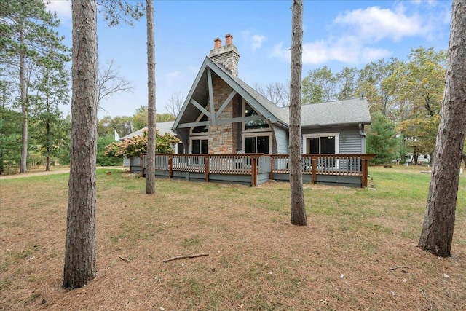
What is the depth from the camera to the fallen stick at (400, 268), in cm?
233.0
